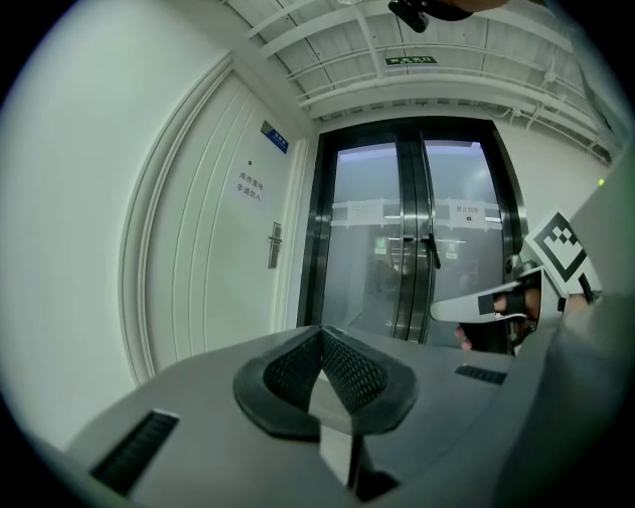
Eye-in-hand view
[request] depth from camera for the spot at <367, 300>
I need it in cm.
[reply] 120.1 cm
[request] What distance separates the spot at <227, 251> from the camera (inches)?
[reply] 30.3 in
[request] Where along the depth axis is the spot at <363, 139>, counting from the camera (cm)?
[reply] 136.2 cm
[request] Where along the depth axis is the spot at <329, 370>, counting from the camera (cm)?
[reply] 8.7 cm
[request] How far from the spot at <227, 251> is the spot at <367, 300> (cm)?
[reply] 108.5 cm
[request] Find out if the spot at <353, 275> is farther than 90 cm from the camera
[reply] yes
